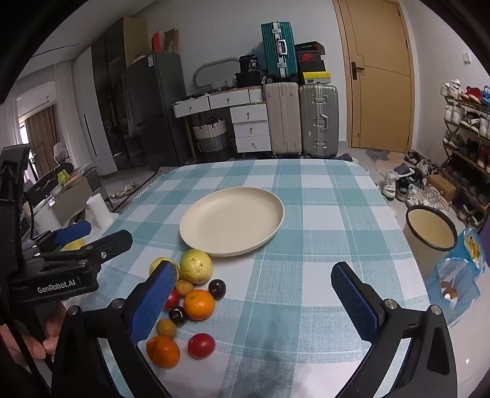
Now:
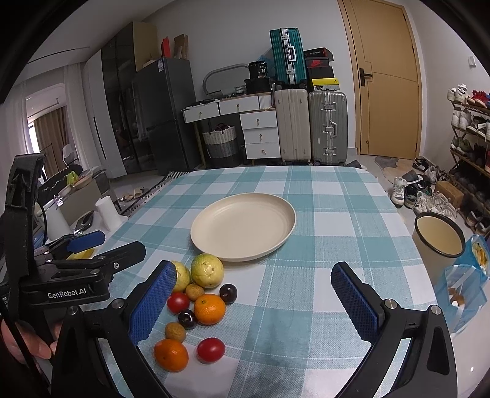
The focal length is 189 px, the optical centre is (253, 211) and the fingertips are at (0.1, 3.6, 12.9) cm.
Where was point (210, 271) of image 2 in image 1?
[199, 267]
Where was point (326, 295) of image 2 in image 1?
[314, 289]
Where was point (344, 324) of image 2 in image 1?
[333, 318]
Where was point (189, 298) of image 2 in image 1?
[179, 295]
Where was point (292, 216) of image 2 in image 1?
[280, 210]
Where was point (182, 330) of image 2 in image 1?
[173, 326]
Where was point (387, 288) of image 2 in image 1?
[377, 282]
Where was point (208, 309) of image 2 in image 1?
[198, 304]
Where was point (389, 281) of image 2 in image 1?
[379, 275]
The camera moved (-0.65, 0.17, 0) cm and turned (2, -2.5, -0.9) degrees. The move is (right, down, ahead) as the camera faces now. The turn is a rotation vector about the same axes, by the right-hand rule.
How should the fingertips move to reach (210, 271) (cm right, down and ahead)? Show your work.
In image 1: (199, 267)
Lens distortion: small
With the camera's turn undone = (199, 267) rotated by (-2, 2.5, 0.9) degrees = (206, 273)
Disparity in x = 206 - 210 = -4 px, too small to triangulate
Depth by eye ~ 24.0 cm
Right of the camera ~ -5.8 cm
Down from the camera ~ 8.0 cm
From the fingertips = (right, down, depth) - fingertips = (-5.8, 8.0, 24.0) - (0.1, 3.6, 12.9) = (-5.9, 4.4, 11.1) cm
Would closing now pinch that exact spot? no
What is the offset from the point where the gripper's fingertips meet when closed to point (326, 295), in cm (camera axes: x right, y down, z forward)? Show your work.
In image 1: (314, 289)
Lens distortion: too large to triangulate
Depth by eye ~ 21.9 cm
Right of the camera ~ 9.6 cm
Down from the camera ~ 11.1 cm
From the fingertips = (right, down, depth) - fingertips = (9.6, 11.1, 21.9) - (0.1, 3.6, 12.9) = (9.5, 7.5, 9.0) cm
Would closing now pinch that exact spot? no
